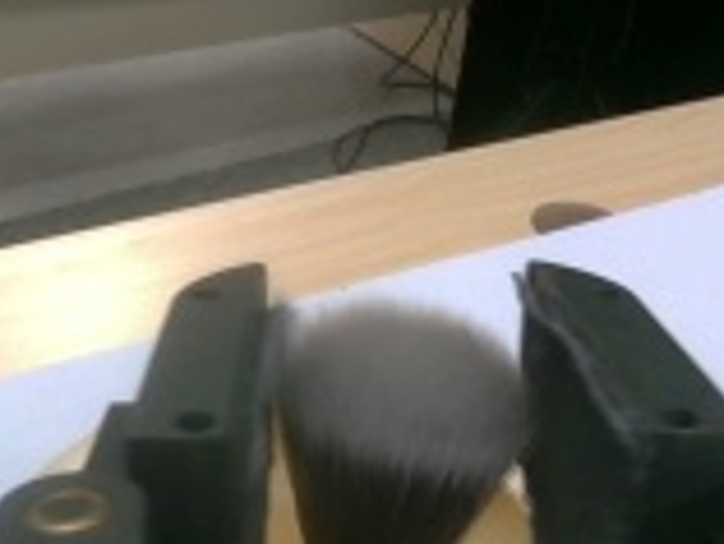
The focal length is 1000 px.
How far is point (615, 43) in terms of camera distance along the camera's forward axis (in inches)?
60.86

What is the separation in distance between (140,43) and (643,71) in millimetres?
768

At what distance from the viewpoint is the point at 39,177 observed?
1673 millimetres

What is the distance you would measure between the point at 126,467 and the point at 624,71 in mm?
1555

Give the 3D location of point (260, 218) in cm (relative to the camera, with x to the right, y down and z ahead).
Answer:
(-4.6, -2.4, 44.8)

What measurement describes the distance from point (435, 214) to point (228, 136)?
1.498 meters

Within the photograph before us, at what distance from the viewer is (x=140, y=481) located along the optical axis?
74 mm

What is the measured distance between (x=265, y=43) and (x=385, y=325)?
183.0cm

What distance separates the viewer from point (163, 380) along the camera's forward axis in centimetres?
8.3

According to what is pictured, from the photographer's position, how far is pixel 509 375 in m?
0.099

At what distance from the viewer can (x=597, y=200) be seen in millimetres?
506

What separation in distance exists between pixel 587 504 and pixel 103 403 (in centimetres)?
24.2

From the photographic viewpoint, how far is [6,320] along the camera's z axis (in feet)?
1.190

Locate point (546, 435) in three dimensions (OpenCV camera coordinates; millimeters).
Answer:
(17, 15, 94)

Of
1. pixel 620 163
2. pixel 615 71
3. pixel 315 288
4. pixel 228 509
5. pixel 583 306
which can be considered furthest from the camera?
pixel 615 71

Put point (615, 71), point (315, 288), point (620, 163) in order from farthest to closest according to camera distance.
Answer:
1. point (615, 71)
2. point (620, 163)
3. point (315, 288)

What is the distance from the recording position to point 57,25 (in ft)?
4.759

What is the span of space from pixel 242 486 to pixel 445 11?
196.2 centimetres

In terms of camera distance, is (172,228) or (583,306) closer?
(583,306)

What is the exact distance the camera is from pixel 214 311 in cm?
9.7

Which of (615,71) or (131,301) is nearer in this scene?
(131,301)

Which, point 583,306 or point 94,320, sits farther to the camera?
point 94,320

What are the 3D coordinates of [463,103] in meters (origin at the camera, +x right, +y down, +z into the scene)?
(0.148, -0.250, 1.505)
